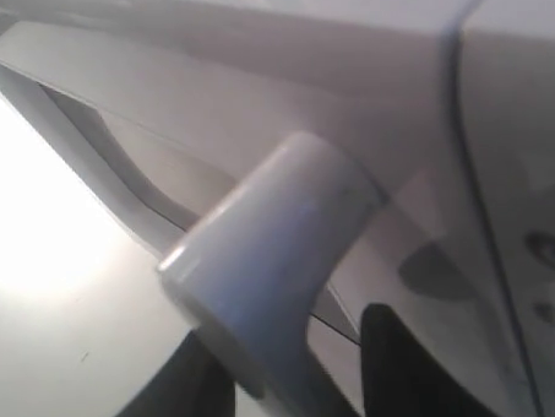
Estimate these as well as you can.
Q: Say the depth of the spot at (33,383). Report lengths in m. Number only.
A: 0.405
Q: Pick the nearer of the spot at (69,331) and the spot at (5,134).
A: spot at (69,331)
Q: How far into the scene is the spot at (158,339), counting from the camera? Report lengths in m. Number only.
A: 0.388
Q: Would you say the spot at (81,413) or the spot at (23,201) is farther from the camera?
A: spot at (23,201)
Q: If I drew a straight line from the spot at (158,339) to the spot at (69,331), how long would it be? Report lengths in m. Number only.
A: 0.079
